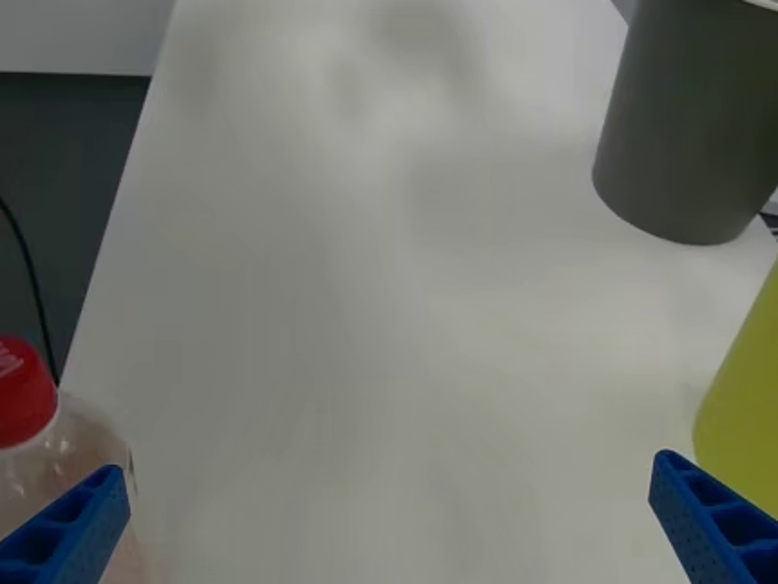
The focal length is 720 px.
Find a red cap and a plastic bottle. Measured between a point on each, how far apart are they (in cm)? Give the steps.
Red cap: pixel (6, 389), depth ≈ 21.8 cm
Plastic bottle: pixel (20, 442), depth ≈ 22.7 cm
Gap across the image ≈ 1.9 cm
Depth gap = 22.7 - 21.8 = 0.9 cm
Total distance = √(gap across the image² + depth gap²) = √(1.9² + 0.9²) = 2.1 cm
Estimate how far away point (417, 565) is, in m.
0.407
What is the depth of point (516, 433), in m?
0.482
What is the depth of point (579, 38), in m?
0.938
